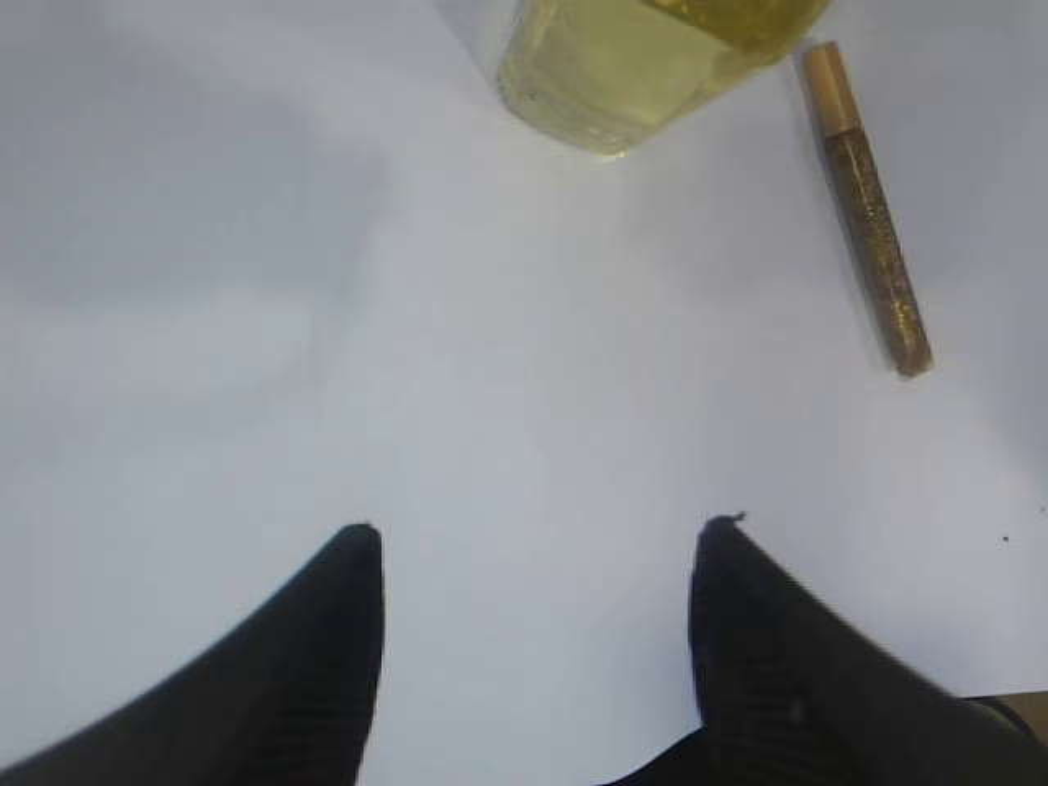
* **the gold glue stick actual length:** 13.1 cm
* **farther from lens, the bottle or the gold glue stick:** the gold glue stick
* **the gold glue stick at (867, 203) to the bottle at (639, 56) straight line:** 15.2 cm
